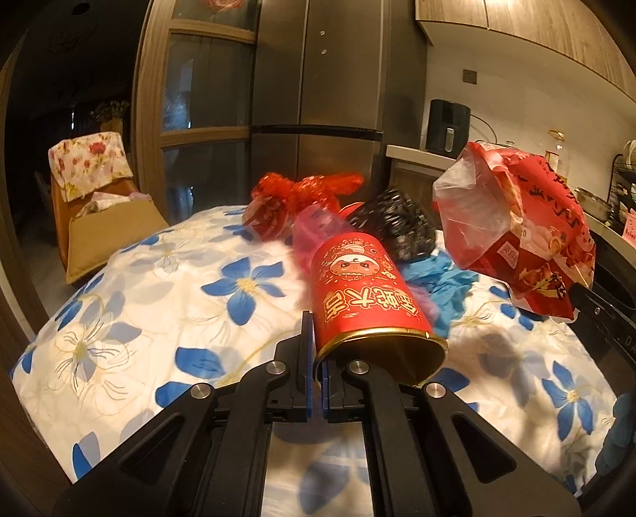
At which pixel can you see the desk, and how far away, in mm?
(139, 286), 221 mm

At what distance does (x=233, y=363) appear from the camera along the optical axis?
0.166m

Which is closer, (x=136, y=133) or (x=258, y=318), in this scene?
(x=258, y=318)

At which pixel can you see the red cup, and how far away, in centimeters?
(368, 290), 10.4 centimeters

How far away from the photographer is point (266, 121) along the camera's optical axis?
107.0 cm

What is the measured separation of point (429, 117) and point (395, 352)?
1.318 metres

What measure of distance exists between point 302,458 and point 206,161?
4.293ft

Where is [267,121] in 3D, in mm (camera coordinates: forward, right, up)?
(1064, -243, 689)

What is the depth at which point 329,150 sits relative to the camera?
3.081 feet

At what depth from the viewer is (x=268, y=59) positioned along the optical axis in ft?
2.968

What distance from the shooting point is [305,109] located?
917mm

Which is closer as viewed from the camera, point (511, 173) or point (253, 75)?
point (511, 173)

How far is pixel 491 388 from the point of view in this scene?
16.1 cm

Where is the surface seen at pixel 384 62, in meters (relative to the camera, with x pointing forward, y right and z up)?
(0.670, 0.254, 0.741)

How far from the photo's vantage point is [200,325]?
195 mm

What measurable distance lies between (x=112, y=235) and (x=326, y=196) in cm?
71.5

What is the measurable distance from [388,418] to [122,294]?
27.5 cm

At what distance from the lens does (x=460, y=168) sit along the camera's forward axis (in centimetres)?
13.7

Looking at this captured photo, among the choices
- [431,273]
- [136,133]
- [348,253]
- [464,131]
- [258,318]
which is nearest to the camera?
[348,253]
